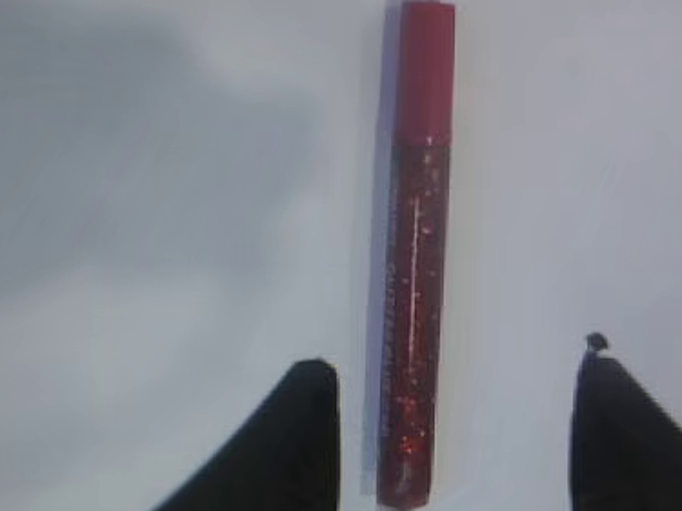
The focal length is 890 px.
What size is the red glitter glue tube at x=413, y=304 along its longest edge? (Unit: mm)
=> Best guess, 126 mm.
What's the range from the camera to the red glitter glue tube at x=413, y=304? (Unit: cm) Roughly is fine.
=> It's about 22 cm away.
